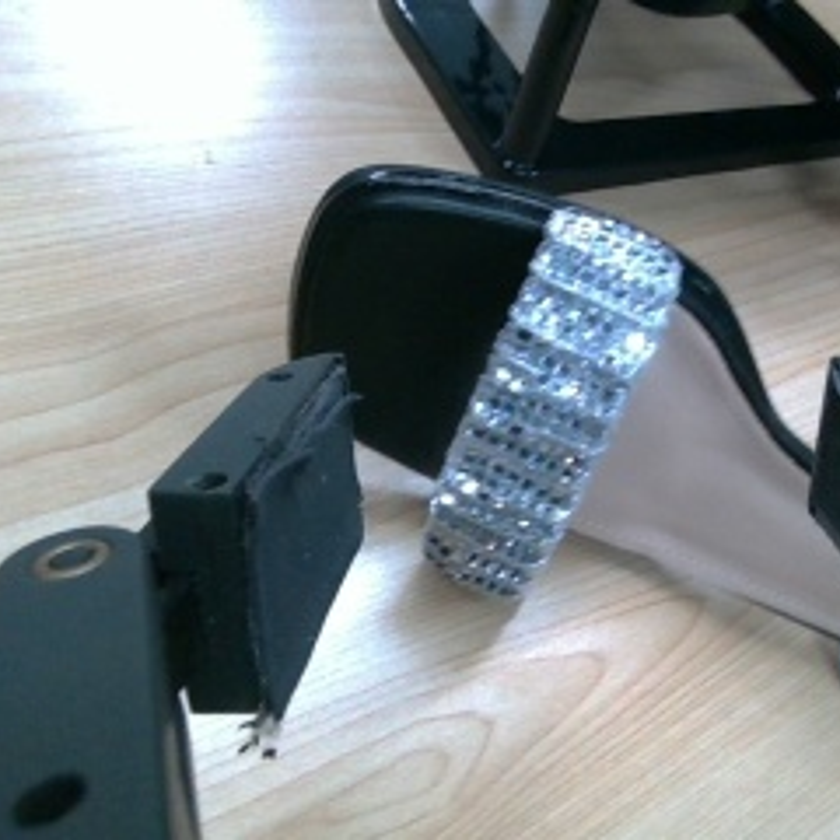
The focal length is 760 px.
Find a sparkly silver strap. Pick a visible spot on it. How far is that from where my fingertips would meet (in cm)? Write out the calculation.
Where the fingertips would meet: pixel (608, 463), depth ≈ 11.2 cm
Sparkly silver strap: pixel (586, 316), depth ≈ 15.2 cm
Ahead = object depth - fingertip depth = 15.2 - 11.2 = 4.0 cm
Right of the fingertips ≈ -0.1 cm
Down from the fingertips ≈ -2.7 cm
Total distance = √(ahead² + right² + down²) = √(4.0² + (-0.1)² + (-2.7)²) = 4.8 cm
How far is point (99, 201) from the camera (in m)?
0.239
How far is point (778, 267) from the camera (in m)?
0.331
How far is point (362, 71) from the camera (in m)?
0.313
